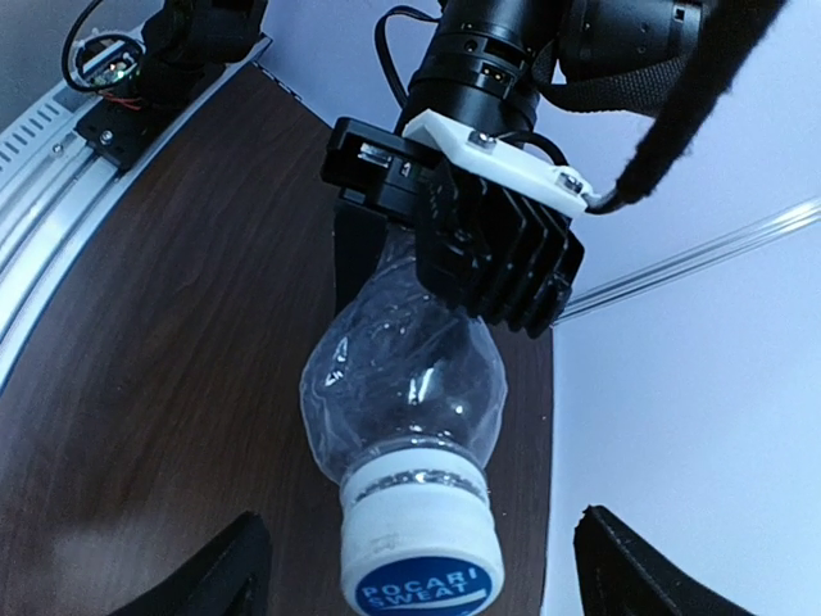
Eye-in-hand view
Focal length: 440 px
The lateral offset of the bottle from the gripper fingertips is 0.5 cm to the left.
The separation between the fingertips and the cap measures 3.1 cm.
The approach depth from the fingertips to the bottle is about 1.9 cm.
